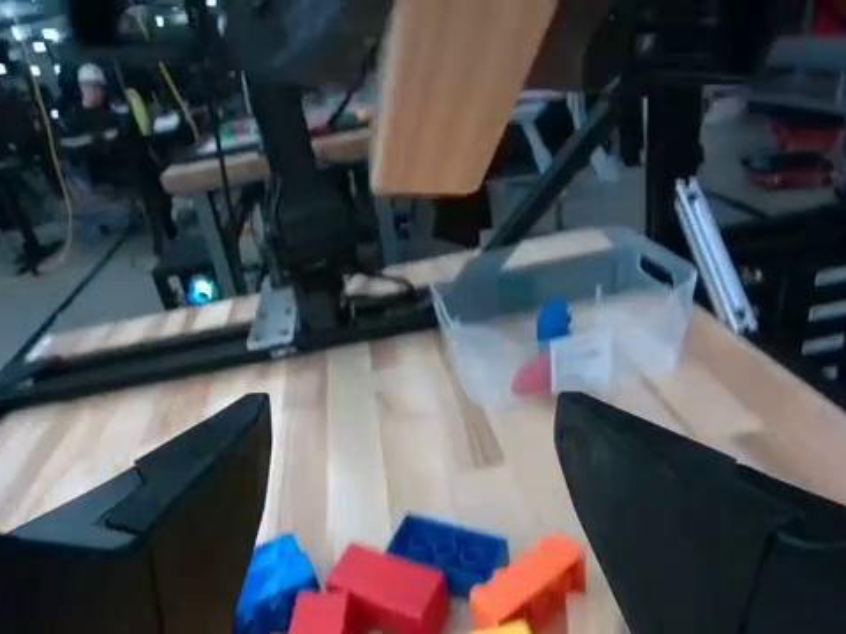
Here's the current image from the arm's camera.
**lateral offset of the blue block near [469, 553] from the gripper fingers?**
Probably 52 mm to the right.

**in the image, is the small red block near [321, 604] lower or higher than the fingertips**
The small red block near [321, 604] is lower in the image.

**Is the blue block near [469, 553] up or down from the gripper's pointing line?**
You'd move down.

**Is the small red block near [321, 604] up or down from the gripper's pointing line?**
Shift down.

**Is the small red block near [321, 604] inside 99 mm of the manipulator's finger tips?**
No

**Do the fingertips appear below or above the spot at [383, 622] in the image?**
The fingertips appear above the spot at [383, 622] in the image.

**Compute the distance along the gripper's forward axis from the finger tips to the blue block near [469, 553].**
Around 162 mm forward.

